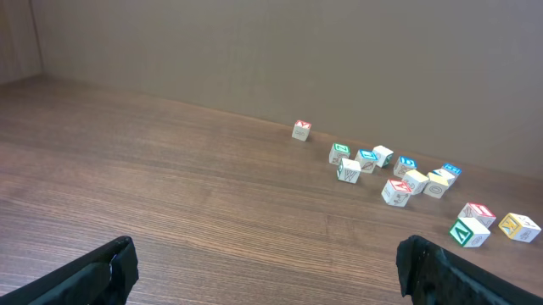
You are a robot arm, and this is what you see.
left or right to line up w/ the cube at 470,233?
right

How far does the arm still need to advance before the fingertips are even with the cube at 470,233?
8.5 inches

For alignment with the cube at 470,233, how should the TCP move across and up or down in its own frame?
right by 10.6 inches; down by 7.5 inches

